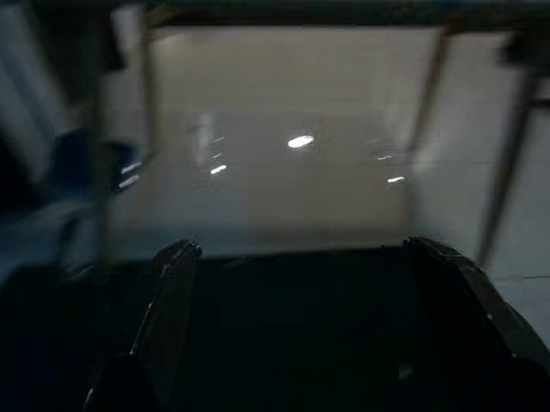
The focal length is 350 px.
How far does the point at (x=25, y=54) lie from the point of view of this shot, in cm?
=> 103.5
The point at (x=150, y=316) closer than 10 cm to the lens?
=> Yes.
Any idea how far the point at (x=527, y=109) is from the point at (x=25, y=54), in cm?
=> 132.7
